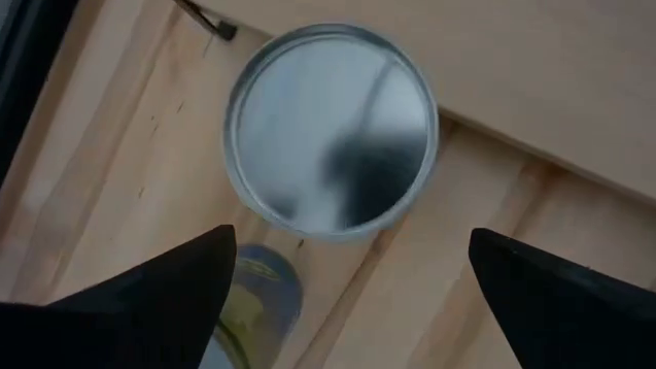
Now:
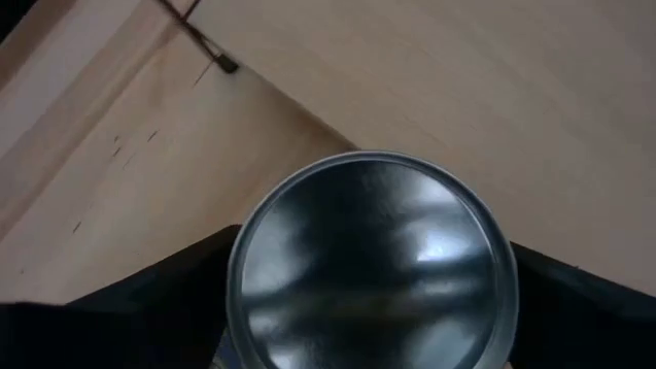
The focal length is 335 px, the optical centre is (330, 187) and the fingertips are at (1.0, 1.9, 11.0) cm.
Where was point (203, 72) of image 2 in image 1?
[207, 45]
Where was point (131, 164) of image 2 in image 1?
[168, 135]
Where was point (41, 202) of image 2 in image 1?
[111, 181]
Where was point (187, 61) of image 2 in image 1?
[194, 38]
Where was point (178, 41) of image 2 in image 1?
[183, 21]
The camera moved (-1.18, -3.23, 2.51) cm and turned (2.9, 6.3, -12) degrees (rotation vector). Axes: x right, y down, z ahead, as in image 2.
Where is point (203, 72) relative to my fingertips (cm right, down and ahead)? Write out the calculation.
In image 1: (207, 45)
Lens distortion: small
With the camera's turn undone = (207, 45) rotated by (-2.9, -6.3, 12) degrees = (199, 32)
Shift in y = 32 - 72 = -40 px
Pixels from centre = 32 - 187 = -155 px
Depth = (focal length × move down - pixels from centre × move ahead) / shift = (335 × (-3.23) - (-155) × 2.51) / (-40) = (-1082.05 - (-389.05)) / (-40) = -693 / (-40) = 17.3 cm
Right of the camera = (x - centre x) × depth / focal length = (203 - 330) × 17.3 / 335 = -6.6 cm
Down from the camera = (y - centre y) × depth / focal length = (72 - 187) × 17.3 / 335 = -5.9 cm
Offset = (right, down, depth) - fingertips = (-6.6, -5.9, 17.3) - (1.0, 1.9, 11.0) = (-7.6, -7.8, 6.3) cm
Between the fingers? no
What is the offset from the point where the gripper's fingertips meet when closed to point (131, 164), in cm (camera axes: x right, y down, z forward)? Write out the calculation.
In image 1: (168, 135)
Lens distortion: small
With the camera's turn undone = (168, 135) rotated by (-2.9, -6.3, 12) degrees = (136, 111)
Shift in y = 111 - 164 = -53 px
Pixels from centre = 111 - 187 = -76 px
Depth = (focal length × move down - pixels from centre × move ahead) / shift = (335 × (-3.23) - (-76) × 2.51) / (-53) = (-1082.05 - (-190.76)) / (-53) = -891.29 / (-53) = 16.8 cm
Right of the camera = (x - centre x) × depth / focal length = (131 - 330) × 16.8 / 335 = -10.0 cm
Down from the camera = (y - centre y) × depth / focal length = (164 - 187) × 16.8 / 335 = -1.2 cm
Offset = (right, down, depth) - fingertips = (-10.0, -1.2, 16.8) - (1.0, 1.9, 11.0) = (-11.0, -3.1, 5.8) cm
Between the fingers? no
